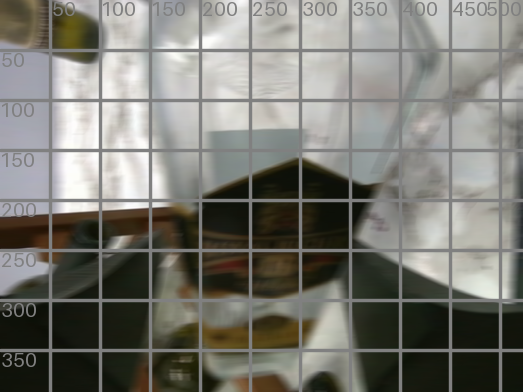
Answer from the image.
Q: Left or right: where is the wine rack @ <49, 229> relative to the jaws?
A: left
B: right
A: A
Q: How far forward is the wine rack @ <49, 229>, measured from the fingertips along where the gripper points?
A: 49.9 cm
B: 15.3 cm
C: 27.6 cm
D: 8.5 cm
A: D
